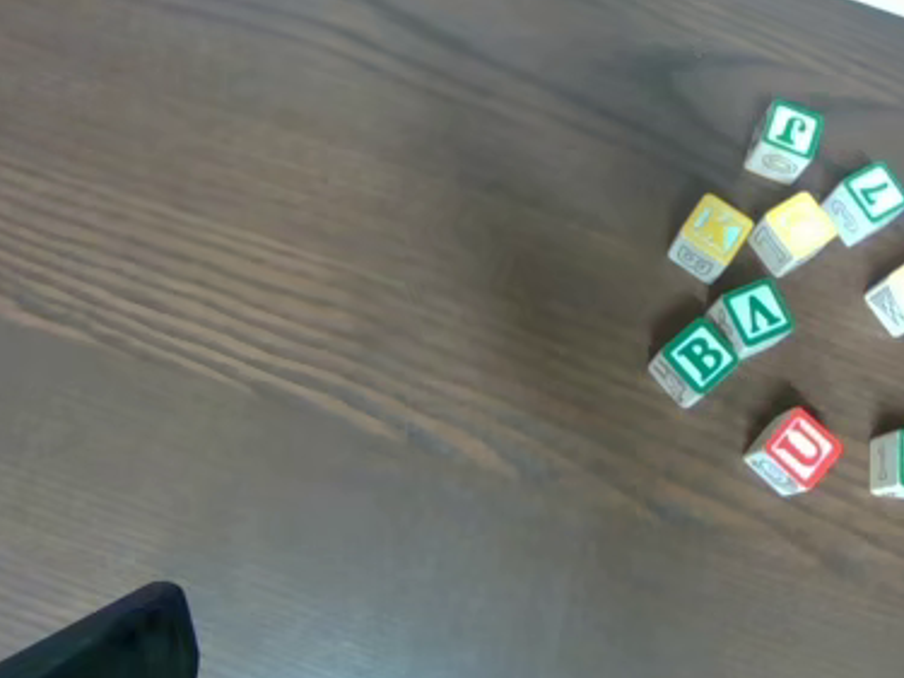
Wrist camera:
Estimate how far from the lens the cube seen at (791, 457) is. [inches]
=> About 14.8 in.
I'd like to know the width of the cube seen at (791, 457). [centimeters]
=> About 4.0 cm, judging by the image.
